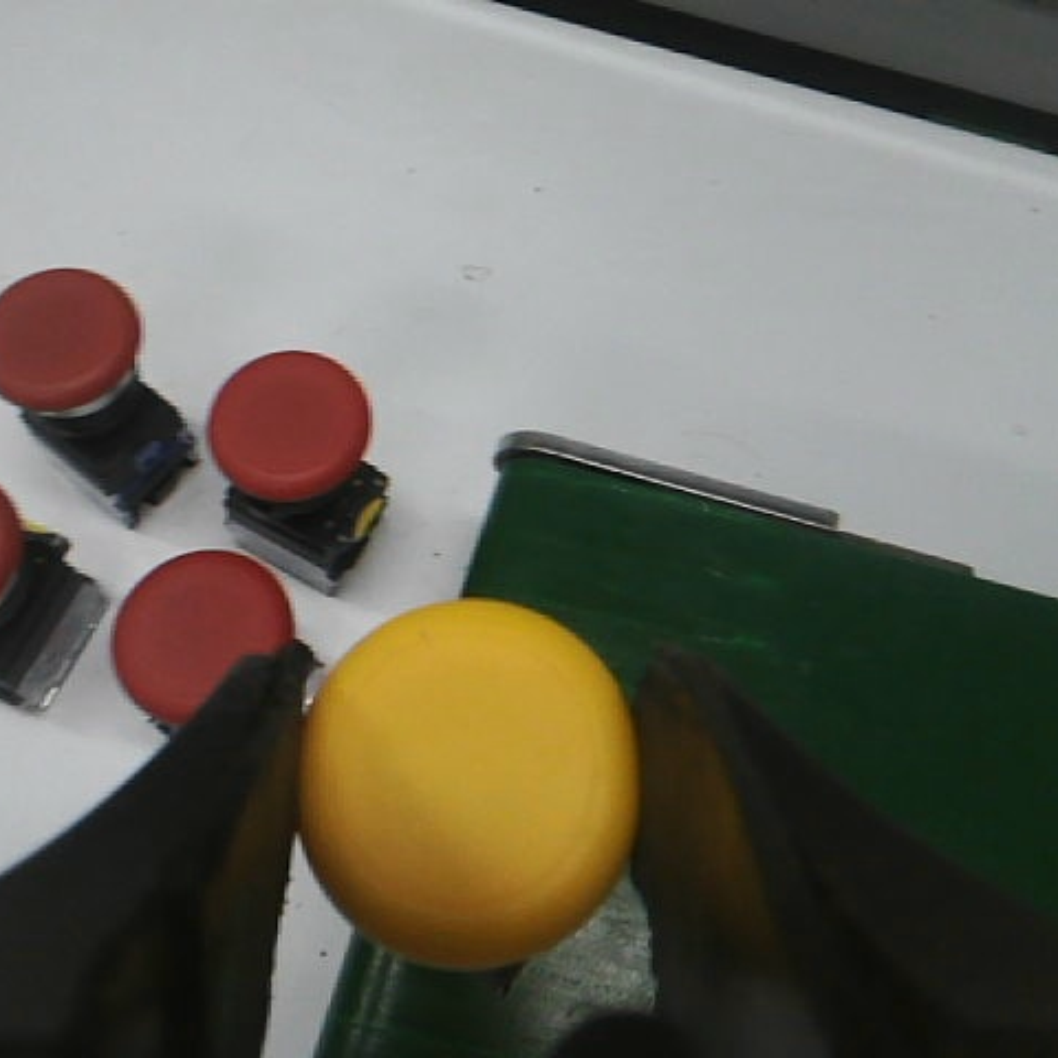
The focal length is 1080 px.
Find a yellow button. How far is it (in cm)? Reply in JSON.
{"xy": [466, 781], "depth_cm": 11.3}
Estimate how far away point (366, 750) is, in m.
0.115
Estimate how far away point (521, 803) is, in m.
0.113
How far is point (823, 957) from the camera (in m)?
0.074
